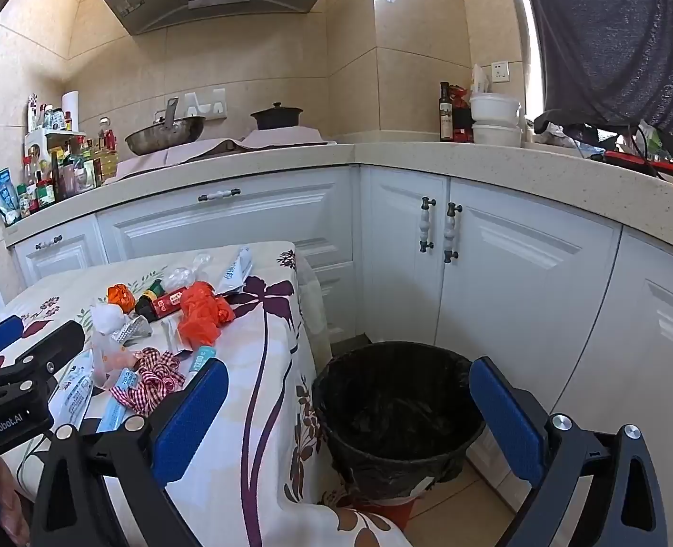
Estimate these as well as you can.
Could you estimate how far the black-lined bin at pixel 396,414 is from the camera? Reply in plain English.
As far as I can tell, the black-lined bin at pixel 396,414 is 51.3 cm from the camera.
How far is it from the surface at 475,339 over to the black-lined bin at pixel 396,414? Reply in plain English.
Between the surface at 475,339 and the black-lined bin at pixel 396,414, the distance is 21.4 cm.
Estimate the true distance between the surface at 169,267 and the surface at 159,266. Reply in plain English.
Measured point to point, the surface at 169,267 and the surface at 159,266 are 2.9 cm apart.
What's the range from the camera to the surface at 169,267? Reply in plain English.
In camera coordinates, the surface at 169,267 has a depth of 47.5 cm.
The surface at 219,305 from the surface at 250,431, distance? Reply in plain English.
As the crow flies, the surface at 219,305 to the surface at 250,431 is 15.2 cm.
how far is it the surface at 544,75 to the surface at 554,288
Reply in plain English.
The surface at 554,288 lies at a distance from the surface at 544,75 of about 93.2 cm.
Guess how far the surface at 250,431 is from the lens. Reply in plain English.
The distance from the camera to the surface at 250,431 is 17.4 cm.
